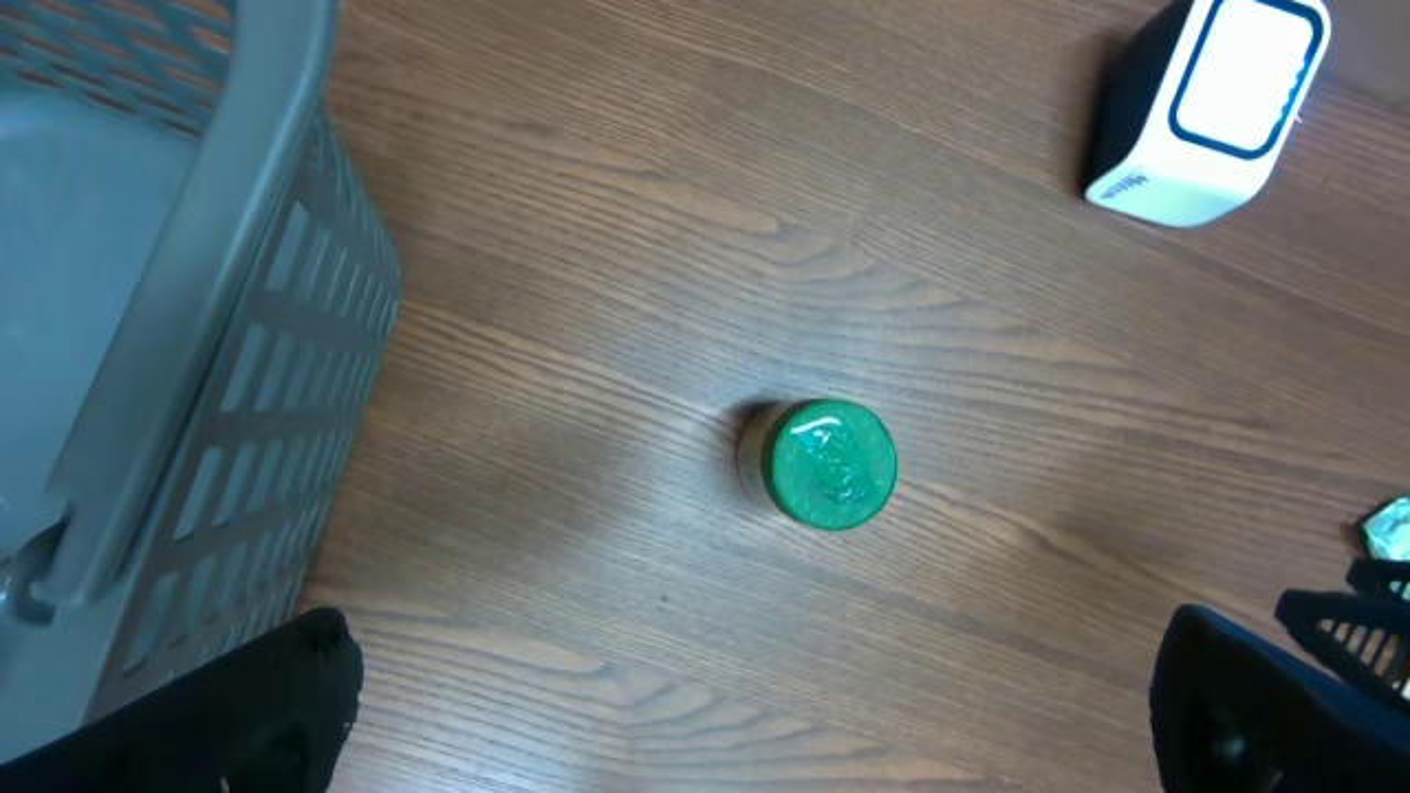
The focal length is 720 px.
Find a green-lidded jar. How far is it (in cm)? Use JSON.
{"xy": [816, 443], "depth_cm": 35.0}
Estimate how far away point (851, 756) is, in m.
0.438
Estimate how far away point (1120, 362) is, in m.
0.475
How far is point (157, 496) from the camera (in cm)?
16.4
